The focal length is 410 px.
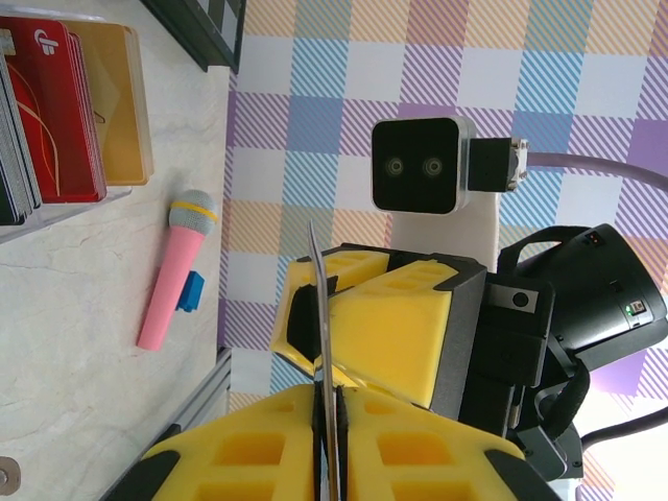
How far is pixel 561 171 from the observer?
0.634 m

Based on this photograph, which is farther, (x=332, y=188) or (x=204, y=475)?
(x=332, y=188)

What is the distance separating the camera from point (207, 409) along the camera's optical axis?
2.096 feet

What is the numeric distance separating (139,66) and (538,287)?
0.787 feet

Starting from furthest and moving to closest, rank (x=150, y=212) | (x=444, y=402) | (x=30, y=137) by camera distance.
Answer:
(x=150, y=212) > (x=30, y=137) > (x=444, y=402)

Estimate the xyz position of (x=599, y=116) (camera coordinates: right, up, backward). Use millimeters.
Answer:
(419, 209, -626)

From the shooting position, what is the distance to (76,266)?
0.318 m

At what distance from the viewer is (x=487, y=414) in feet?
0.509

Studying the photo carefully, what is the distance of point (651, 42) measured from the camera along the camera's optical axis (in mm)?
604

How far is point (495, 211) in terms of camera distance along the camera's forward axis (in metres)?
0.180

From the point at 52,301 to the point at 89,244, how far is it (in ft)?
0.176

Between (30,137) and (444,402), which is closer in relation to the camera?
(444,402)

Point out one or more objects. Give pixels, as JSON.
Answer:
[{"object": "card", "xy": [325, 339]}]

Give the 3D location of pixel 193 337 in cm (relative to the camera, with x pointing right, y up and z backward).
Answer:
(-18.6, -11.9, -56.7)

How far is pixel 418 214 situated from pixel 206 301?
472 mm

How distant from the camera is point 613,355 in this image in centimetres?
22.5

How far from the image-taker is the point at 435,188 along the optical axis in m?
0.177

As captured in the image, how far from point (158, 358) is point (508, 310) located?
414 mm
